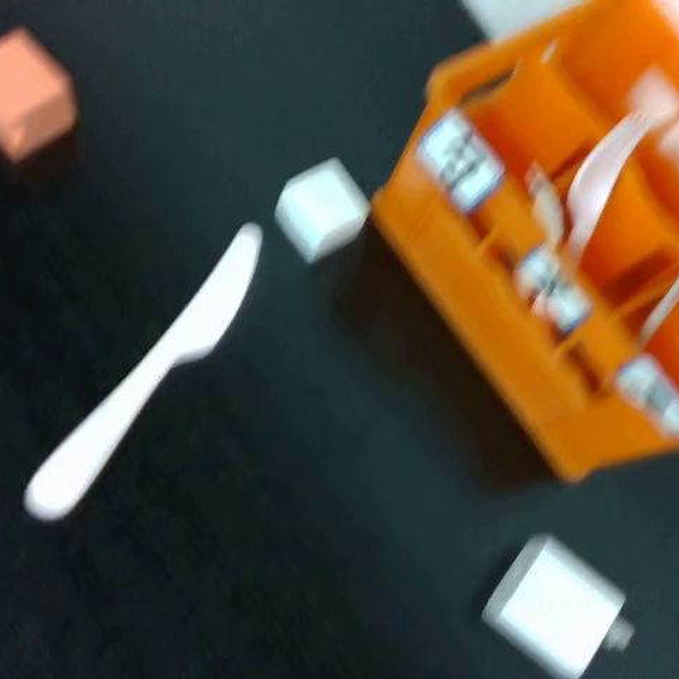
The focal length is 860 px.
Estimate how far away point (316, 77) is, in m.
0.495
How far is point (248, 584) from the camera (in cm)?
41.2
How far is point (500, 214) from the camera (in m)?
0.376
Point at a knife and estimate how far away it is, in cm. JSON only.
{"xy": [150, 375], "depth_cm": 42.3}
